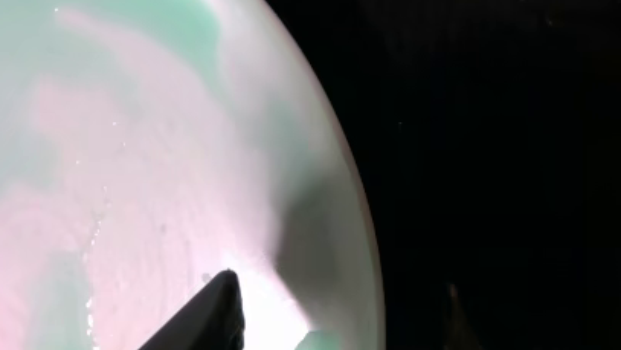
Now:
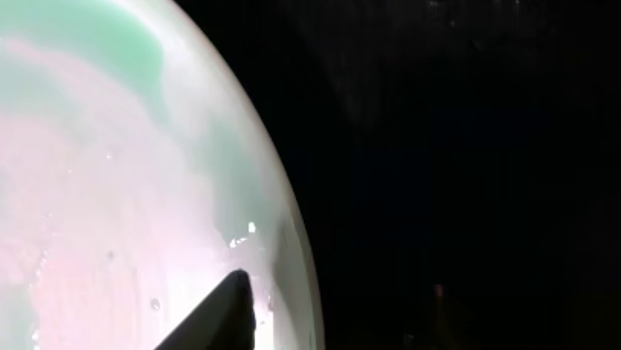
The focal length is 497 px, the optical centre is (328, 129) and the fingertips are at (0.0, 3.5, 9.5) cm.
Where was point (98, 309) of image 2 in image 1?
[151, 280]
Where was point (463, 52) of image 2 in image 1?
[532, 28]
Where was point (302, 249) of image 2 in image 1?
[364, 224]
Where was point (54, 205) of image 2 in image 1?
[109, 177]
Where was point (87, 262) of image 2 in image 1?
[140, 233]
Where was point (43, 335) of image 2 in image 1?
[97, 304]
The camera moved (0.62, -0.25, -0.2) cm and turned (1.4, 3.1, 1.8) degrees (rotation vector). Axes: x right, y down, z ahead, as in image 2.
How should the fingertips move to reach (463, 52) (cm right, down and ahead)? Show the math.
Match in image 1: (532, 28)
Lens distortion: small
With the camera's turn undone = (532, 28) rotated by (-1.4, -3.1, -1.8) degrees = (497, 37)
Disparity in x = 497 - 463 = 34 px
Pixels from centre = 497 - 328 = 169 px
Depth = (focal length · move right - pixels from centre · move ahead) / disparity = (497 · 0.62 - 169 · (-0.2)) / 34 = (308.14 - (-33.8)) / 34 = 341.94 / 34 = 10.1 cm
Right of the camera = (x - centre x) · depth / focal length = (463 - 328) · 10.1 / 497 = 2.7 cm
Down from the camera = (y - centre y) · depth / focal length = (52 - 129) · 10.1 / 497 = -1.6 cm
Offset = (right, down, depth) - fingertips = (2.7, -1.6, 10.1) - (0.0, 3.5, 9.5) = (2.7, -5.1, 0.6) cm
Would the fingertips close on that exact spot? no
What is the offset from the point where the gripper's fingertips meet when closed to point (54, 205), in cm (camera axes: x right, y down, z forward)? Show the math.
Match in image 1: (109, 177)
Lens distortion: small
With the camera's turn undone = (109, 177) rotated by (-1.4, -3.1, -1.8) degrees = (77, 198)
Disparity in x = 77 - 54 = 23 px
Pixels from centre = 77 - 328 = -251 px
Depth = (focal length · move right - pixels from centre · move ahead) / disparity = (497 · 0.62 - (-251) · (-0.2)) / 23 = (308.14 - 50.2) / 23 = 257.94 / 23 = 11.2 cm
Right of the camera = (x - centre x) · depth / focal length = (54 - 328) · 11.2 / 497 = -6.2 cm
Down from the camera = (y - centre y) · depth / focal length = (205 - 129) · 11.2 / 497 = 1.7 cm
Offset = (right, down, depth) - fingertips = (-6.2, 1.7, 11.2) - (0.0, 3.5, 9.5) = (-6.2, -1.8, 1.7) cm
Would the fingertips close on that exact spot? no
